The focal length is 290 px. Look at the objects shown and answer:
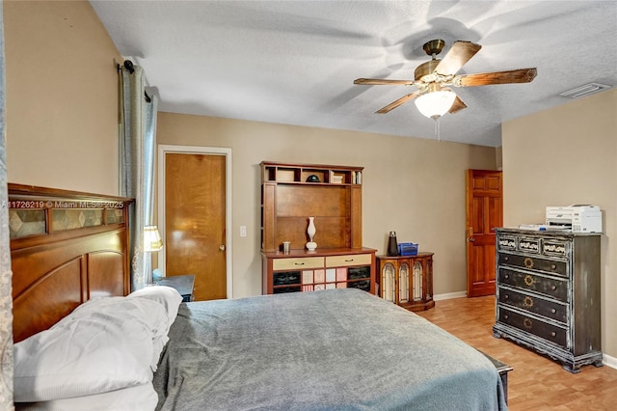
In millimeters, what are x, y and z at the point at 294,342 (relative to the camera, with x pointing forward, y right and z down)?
(1499, -72, 709)

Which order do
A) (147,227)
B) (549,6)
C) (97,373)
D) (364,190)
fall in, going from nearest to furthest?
(97,373), (549,6), (147,227), (364,190)

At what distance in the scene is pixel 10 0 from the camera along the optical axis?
3.42 ft

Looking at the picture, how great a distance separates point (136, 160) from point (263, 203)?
166 centimetres

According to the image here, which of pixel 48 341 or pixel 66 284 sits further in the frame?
pixel 66 284

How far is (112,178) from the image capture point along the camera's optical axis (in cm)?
208

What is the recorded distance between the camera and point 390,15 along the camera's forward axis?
1.74 m

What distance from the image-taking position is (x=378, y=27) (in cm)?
185

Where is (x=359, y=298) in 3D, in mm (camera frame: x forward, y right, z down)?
(2238, 390, 717)

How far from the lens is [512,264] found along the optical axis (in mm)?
3164

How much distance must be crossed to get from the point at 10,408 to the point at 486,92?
3.64 meters

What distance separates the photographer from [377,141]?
14.4 feet

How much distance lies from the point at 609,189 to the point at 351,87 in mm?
2600

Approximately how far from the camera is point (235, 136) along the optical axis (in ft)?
12.2

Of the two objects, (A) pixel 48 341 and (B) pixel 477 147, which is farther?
(B) pixel 477 147

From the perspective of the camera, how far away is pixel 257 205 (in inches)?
150

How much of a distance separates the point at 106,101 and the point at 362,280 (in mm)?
3191

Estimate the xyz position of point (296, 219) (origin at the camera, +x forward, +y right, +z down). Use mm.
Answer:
(3979, -165, 192)

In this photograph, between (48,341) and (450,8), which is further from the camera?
(450,8)

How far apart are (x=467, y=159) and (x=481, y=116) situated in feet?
4.82

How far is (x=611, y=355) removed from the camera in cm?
269

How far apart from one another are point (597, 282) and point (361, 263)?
2290 millimetres

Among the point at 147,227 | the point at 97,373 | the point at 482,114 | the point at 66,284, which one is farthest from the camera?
the point at 482,114
